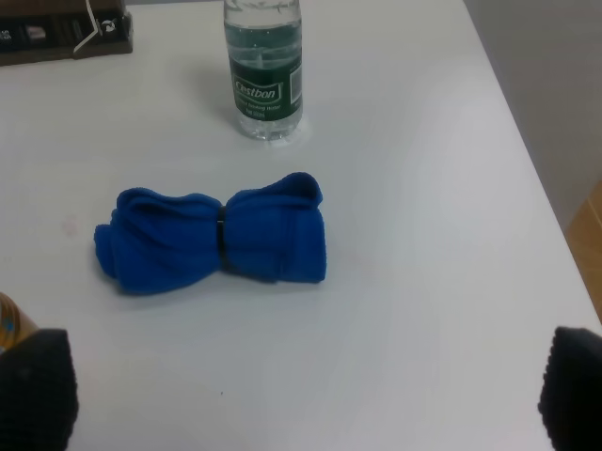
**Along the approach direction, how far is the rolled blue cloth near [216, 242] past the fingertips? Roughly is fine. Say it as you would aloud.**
ten inches

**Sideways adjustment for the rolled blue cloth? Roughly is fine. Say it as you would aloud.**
left two inches

